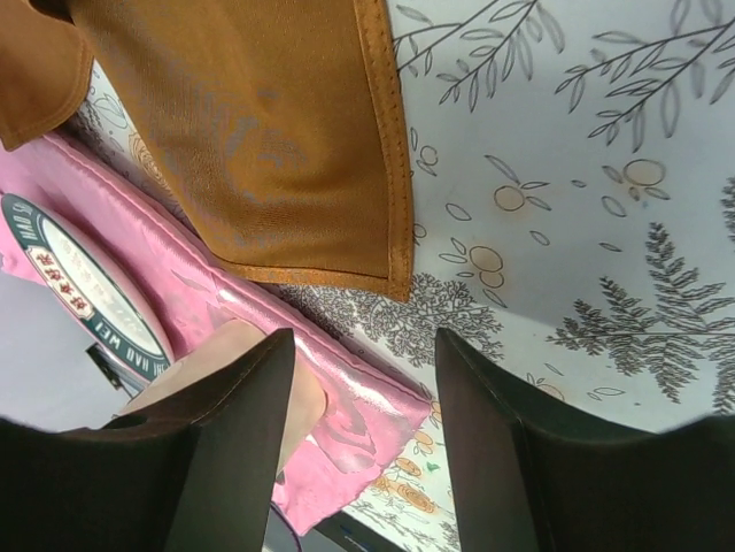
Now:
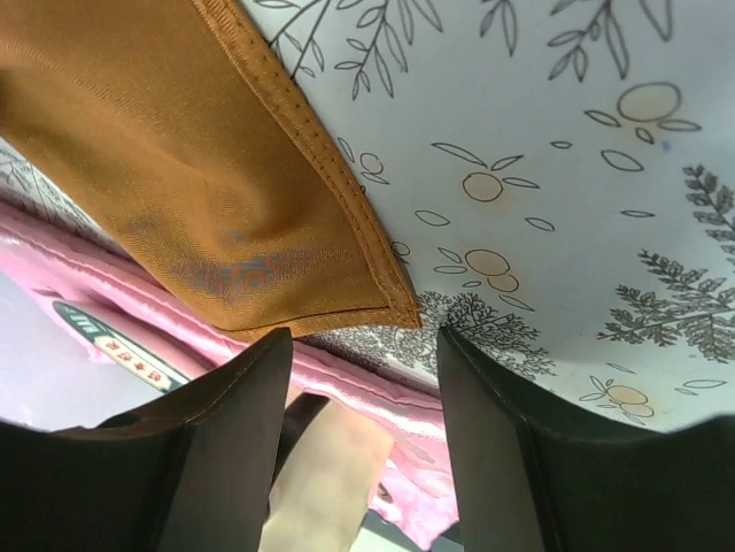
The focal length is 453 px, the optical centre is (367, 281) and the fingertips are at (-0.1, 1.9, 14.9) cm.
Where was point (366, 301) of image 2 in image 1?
[369, 268]
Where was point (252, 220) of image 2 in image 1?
[300, 171]
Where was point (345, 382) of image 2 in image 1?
[313, 338]
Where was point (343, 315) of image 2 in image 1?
[343, 276]
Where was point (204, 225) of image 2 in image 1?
[248, 163]
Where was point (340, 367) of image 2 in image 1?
[310, 326]
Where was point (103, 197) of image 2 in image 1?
[156, 108]
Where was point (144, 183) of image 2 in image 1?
[203, 109]
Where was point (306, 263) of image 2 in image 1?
[330, 222]
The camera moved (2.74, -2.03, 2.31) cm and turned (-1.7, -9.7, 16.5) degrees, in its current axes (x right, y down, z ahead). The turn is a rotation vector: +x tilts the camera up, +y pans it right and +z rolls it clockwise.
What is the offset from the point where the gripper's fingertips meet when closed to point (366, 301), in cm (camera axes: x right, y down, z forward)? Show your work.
Match in image 1: (369, 268)
Lens distortion: small
With the camera's turn undone = (369, 268) rotated by (1.7, 9.7, -16.5) degrees = (440, 243)
Parallax in x = 440 - 366 = 74 px
Pixels from centre = 440 - 367 = 73 px
Depth = (focal length × move right - pixels from centre × move ahead) / parallax = (453 × 2.74 - 73 × 2.31) / 74 = (1241.22 - 168.63) / 74 = 1072.59 / 74 = 14.5 cm
Right of the camera = (x - centre x) × depth / focal length = (366 - 367) × 14.5 / 453 = 0.0 cm
Down from the camera = (y - centre y) × depth / focal length = (301 - 281) × 14.5 / 453 = 0.6 cm
Offset = (right, down, depth) - fingertips = (0.0, 0.6, 14.5) - (-0.1, 1.9, 14.9) = (0.1, -1.3, -0.4) cm
Between the fingers? maybe
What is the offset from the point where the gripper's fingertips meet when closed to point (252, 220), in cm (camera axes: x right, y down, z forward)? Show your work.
Match in image 1: (300, 171)
Lens distortion: small
With the camera's turn undone = (300, 171) rotated by (1.7, 9.7, -16.5) degrees = (346, 171)
Parallax in x = 346 - 252 = 94 px
Pixels from centre = 346 - 367 = -21 px
Depth = (focal length × move right - pixels from centre × move ahead) / parallax = (453 × 2.74 - (-21) × 2.31) / 94 = (1241.22 - (-48.51)) / 94 = 1289.73 / 94 = 13.7 cm
Right of the camera = (x - centre x) × depth / focal length = (252 - 367) × 13.7 / 453 = -3.5 cm
Down from the camera = (y - centre y) × depth / focal length = (220 - 281) × 13.7 / 453 = -1.8 cm
Offset = (right, down, depth) - fingertips = (-3.5, -1.8, 13.7) - (-0.1, 1.9, 14.9) = (-3.4, -3.7, -1.2) cm
Between the fingers? no
